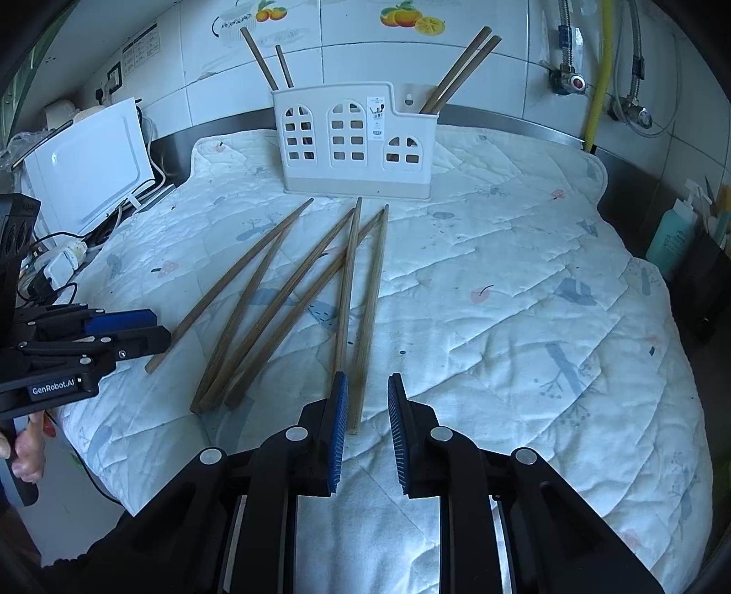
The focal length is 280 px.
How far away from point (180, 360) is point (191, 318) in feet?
0.13

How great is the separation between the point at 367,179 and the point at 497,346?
0.788ft

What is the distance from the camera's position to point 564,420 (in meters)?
0.12

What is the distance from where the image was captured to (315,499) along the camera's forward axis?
0.349 feet

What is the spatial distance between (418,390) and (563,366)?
0.332ft

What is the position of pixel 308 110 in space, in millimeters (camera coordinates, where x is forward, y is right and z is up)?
(255, -64, 227)

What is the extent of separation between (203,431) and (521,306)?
0.23 m

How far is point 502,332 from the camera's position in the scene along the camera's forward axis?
0.17m

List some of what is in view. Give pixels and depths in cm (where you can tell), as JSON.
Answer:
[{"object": "holder", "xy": [357, 142], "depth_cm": 27.4}, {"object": "white appliance", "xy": [87, 165]}, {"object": "yellow pipe", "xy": [605, 72]}]

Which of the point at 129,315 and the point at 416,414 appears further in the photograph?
the point at 129,315

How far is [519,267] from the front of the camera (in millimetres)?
221

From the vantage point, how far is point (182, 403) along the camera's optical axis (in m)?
0.14

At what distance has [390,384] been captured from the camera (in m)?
0.12

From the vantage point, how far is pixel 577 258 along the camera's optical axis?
0.762ft

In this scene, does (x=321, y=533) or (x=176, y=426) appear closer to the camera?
(x=321, y=533)

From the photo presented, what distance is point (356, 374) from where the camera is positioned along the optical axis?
6.08 inches

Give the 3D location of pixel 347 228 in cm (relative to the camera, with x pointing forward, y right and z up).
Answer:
(26.7, -1.7, 8.0)

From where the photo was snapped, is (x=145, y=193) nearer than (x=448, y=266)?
No
